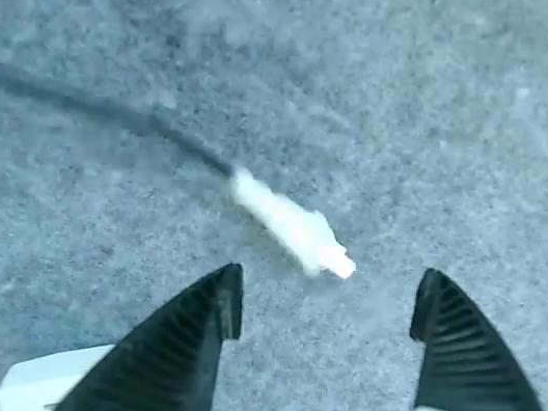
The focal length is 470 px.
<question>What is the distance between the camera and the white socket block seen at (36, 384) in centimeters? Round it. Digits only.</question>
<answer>16</answer>
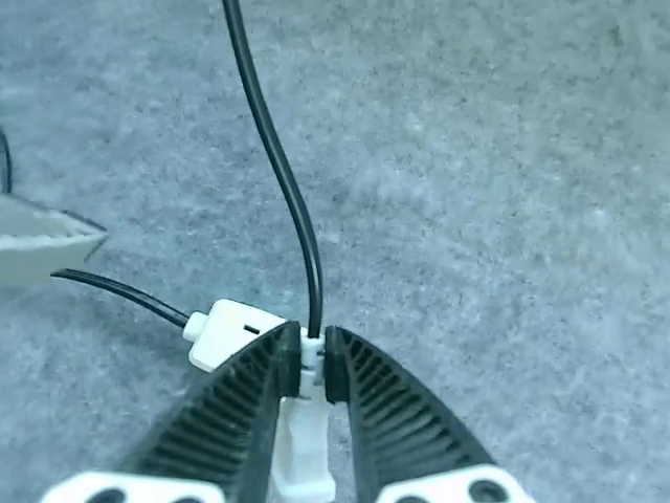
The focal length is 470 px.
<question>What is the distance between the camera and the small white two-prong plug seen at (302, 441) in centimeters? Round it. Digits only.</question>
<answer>13</answer>
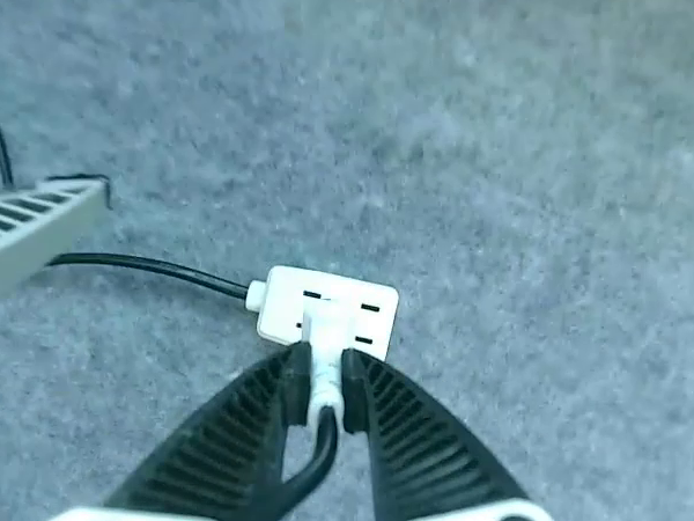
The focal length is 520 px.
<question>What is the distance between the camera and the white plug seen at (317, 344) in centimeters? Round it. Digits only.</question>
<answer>14</answer>
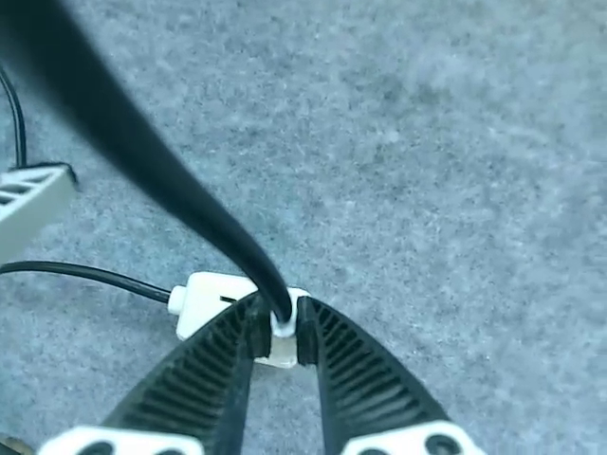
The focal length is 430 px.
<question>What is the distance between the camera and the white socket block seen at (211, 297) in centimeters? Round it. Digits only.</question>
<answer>16</answer>
